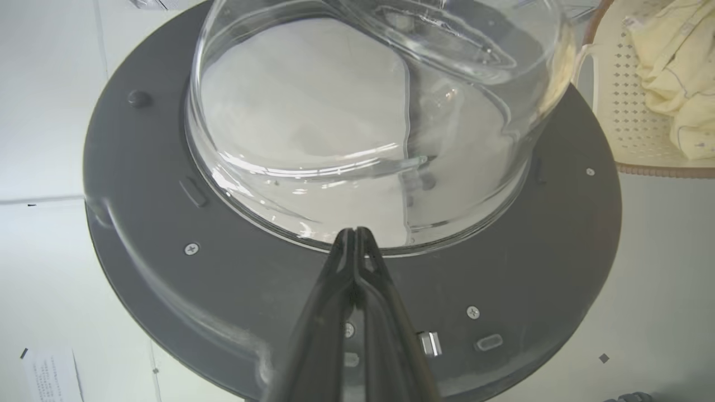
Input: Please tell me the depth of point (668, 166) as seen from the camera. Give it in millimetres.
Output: 312 millimetres
